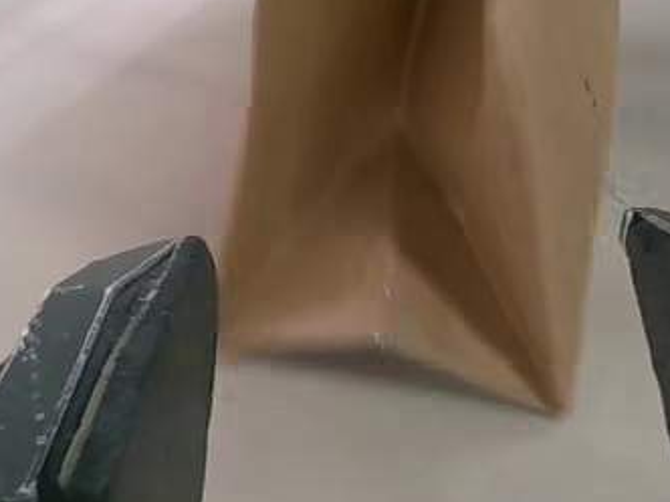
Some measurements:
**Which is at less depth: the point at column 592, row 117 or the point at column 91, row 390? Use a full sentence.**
Between the point at column 592, row 117 and the point at column 91, row 390, the one more in the foreground is the point at column 91, row 390.

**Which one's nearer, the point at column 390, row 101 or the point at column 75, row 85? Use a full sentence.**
Of the point at column 390, row 101 and the point at column 75, row 85, nearest the camera position is the point at column 390, row 101.

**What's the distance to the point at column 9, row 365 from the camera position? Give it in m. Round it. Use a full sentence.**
From the viewpoint of this photo, the point at column 9, row 365 is 0.07 meters away.

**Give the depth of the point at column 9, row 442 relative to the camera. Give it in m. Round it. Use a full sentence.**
From the viewpoint of this photo, the point at column 9, row 442 is 0.06 meters away.

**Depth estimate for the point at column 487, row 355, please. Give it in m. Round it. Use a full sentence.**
The estimated depth of the point at column 487, row 355 from the camera is 0.18 meters.

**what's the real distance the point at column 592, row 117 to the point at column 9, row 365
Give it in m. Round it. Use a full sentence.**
Measured point to point, the point at column 592, row 117 and the point at column 9, row 365 are 0.14 meters apart.

